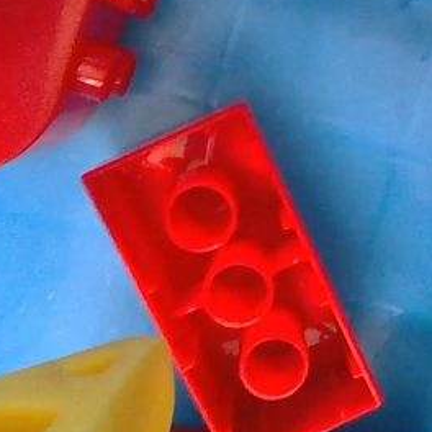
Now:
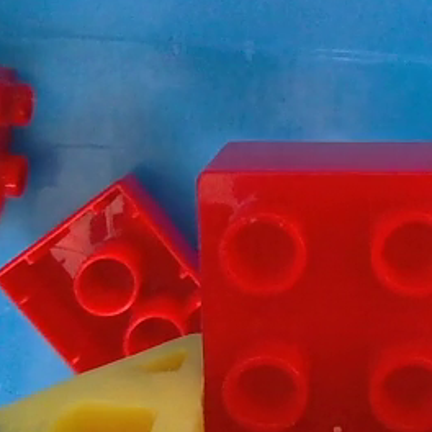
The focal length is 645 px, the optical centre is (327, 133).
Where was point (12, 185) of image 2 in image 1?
[118, 81]
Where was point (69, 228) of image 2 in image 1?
[172, 143]
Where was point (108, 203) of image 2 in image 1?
[221, 126]
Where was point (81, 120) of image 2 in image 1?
[200, 29]
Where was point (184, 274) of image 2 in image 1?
[288, 225]
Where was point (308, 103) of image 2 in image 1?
out of view
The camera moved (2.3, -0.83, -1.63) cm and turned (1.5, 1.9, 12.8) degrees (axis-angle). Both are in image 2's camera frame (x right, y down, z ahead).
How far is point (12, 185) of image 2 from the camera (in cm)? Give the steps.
Match in image 1: (118, 81)
Lens distortion: small
Without the rotation = (118, 81) rotated by (-1.5, -1.9, -12.8) degrees = (90, 148)
Disparity in x = 90 - 12 = 78 px
Pixels from centre = 90 - 327 = -237 px
Depth = (focal length · move right - pixels from centre · move ahead) / disparity = (645 · 2.3 - (-237) · (-1.63)) / 78 = (1483.5 - 386.31) / 78 = 1097.19 / 78 = 14.1 cm
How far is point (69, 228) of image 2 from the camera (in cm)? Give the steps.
Match in image 1: (172, 143)
Lens distortion: small
Without the rotation = (172, 143) rotated by (-1.5, -1.9, -12.8) degrees = (157, 197)
Disparity in x = 157 - 69 = 88 px
Pixels from centre = 157 - 327 = -170 px
Depth = (focal length · move right - pixels from centre · move ahead) / disparity = (645 · 2.3 - (-170) · (-1.63)) / 88 = (1483.5 - 277.1) / 88 = 1206.4 / 88 = 13.7 cm
